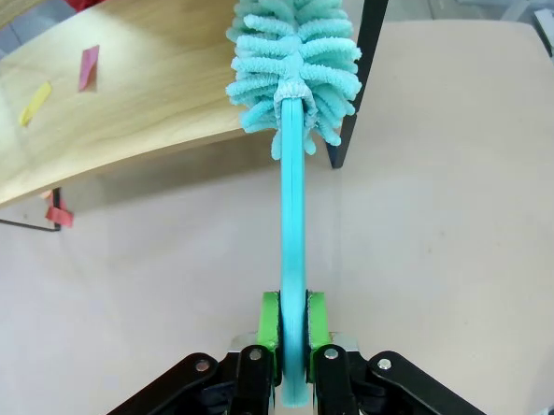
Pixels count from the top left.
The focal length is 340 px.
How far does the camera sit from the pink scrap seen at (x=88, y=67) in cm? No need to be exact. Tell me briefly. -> Looks like 27 cm.
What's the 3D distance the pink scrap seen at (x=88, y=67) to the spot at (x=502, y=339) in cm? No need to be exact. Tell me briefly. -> Roughly 56 cm.
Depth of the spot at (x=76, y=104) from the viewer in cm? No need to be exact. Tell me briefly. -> Depth: 26 cm.
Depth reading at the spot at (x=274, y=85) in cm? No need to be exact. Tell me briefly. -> Around 15 cm.
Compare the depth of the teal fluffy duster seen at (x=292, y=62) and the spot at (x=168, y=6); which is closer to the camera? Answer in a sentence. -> The teal fluffy duster seen at (x=292, y=62) is closest.
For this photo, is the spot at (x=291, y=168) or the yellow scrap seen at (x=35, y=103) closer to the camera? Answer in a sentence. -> The spot at (x=291, y=168) is the nearer one.
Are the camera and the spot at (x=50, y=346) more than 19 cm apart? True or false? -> True
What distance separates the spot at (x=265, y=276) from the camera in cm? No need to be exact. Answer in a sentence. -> The spot at (x=265, y=276) sits about 38 cm away.
